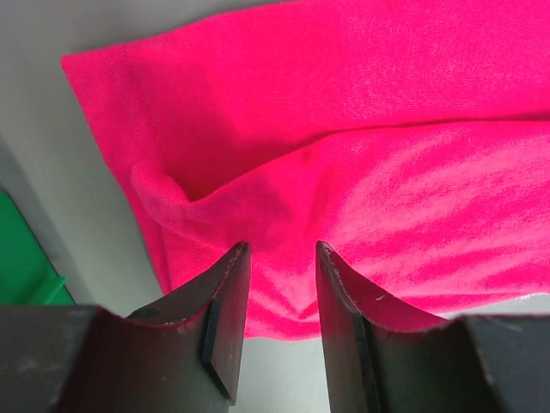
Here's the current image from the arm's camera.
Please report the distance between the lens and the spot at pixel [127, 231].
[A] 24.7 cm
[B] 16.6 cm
B
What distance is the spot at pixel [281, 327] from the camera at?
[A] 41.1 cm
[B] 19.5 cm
B
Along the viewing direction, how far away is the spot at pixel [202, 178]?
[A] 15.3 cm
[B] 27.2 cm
A
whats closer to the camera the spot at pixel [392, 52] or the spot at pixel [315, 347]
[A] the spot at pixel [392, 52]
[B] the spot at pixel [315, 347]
A
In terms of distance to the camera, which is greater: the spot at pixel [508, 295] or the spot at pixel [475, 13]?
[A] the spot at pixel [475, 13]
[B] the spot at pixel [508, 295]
B
